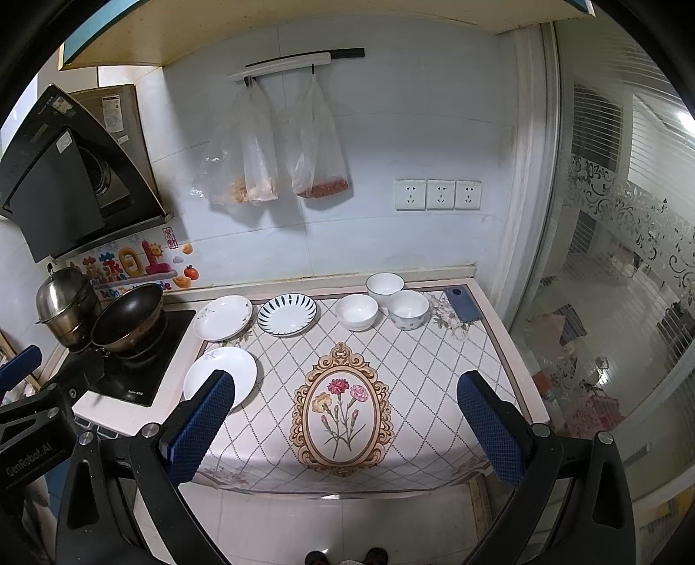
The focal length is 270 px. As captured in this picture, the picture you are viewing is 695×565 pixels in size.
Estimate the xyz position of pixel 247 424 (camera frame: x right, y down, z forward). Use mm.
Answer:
(-213, 277, 507)

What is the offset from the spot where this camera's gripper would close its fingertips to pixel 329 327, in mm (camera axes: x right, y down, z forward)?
(-47, 47, 596)

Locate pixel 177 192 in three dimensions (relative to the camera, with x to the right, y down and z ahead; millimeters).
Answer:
(-498, -308, 637)

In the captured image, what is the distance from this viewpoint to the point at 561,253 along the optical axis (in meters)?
0.649

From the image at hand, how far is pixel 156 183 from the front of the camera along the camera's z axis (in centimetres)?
60.6

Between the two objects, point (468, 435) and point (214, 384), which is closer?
point (214, 384)

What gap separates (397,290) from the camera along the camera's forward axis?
2.431ft

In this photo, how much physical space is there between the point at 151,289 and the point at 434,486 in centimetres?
104.4

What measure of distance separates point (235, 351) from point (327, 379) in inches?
10.24

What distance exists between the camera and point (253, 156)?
0.530 metres

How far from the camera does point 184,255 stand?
2.546 feet

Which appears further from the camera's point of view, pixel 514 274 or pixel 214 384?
pixel 514 274

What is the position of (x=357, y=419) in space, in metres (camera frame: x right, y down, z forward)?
(0.022, 0.251, 0.510)

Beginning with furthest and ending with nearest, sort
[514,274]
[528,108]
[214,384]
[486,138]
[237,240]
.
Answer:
[237,240]
[514,274]
[486,138]
[528,108]
[214,384]

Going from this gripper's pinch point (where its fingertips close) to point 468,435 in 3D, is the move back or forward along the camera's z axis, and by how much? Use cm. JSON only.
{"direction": "forward", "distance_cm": 31.8}

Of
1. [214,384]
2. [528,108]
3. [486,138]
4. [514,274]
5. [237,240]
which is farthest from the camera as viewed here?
[237,240]

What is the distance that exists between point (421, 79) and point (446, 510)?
152.1 centimetres

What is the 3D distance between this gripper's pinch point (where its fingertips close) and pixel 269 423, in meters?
0.477

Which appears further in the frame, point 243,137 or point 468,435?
point 243,137

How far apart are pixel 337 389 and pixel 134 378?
2.022ft

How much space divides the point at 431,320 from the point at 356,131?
0.534 meters

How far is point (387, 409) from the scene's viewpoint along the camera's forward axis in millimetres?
522

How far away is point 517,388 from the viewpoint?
1.671 feet

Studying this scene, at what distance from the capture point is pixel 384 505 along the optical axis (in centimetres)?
90.5

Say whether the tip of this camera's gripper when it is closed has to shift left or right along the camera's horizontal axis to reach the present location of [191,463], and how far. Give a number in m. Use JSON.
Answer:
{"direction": "left", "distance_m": 0.057}

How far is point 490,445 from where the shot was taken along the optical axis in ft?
0.264

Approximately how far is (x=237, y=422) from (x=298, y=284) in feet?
1.540
